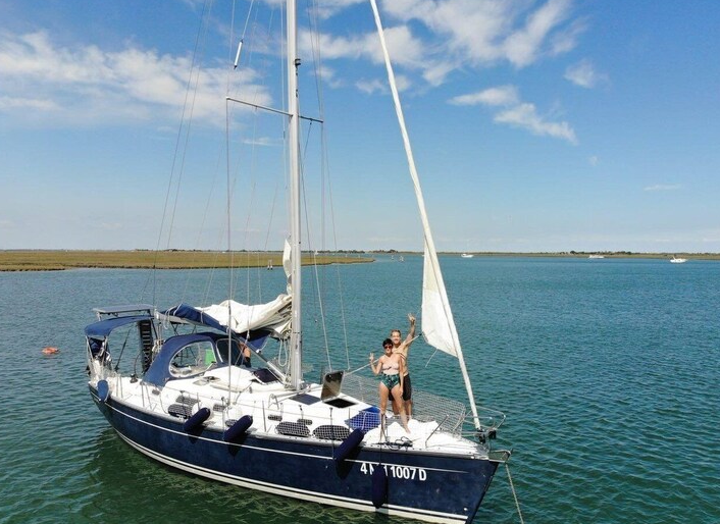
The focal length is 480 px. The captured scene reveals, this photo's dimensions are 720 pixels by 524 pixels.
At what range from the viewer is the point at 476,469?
34.3ft

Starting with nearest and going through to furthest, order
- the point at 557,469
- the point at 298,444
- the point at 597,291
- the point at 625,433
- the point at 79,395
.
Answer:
the point at 298,444 < the point at 557,469 < the point at 625,433 < the point at 79,395 < the point at 597,291

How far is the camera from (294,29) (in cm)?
1303

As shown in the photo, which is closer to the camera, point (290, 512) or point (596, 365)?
point (290, 512)

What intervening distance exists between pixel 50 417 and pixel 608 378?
25.0m

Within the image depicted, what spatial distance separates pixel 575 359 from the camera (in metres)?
28.2

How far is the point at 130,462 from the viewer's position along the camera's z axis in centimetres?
1521

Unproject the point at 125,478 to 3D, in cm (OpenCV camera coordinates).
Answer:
(-682, 633, 1422)

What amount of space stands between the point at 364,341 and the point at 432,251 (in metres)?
23.2

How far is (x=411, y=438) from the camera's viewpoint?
37.2 feet

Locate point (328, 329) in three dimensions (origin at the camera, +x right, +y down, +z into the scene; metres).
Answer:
(-2.38, 5.23, 37.06)

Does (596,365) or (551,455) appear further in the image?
(596,365)

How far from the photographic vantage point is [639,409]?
1964 cm

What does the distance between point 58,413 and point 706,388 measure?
1118 inches

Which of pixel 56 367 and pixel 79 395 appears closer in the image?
pixel 79 395

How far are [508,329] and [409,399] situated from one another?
27663 mm

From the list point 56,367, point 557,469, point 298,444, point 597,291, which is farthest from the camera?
point 597,291

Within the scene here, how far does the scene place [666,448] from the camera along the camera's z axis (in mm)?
15993

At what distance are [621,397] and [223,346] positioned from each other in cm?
1726

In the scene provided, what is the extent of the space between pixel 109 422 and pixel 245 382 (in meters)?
5.92

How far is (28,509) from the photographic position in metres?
12.6

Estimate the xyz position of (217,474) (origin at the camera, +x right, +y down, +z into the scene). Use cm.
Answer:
(-387, 579, 1321)

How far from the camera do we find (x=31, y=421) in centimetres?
1825
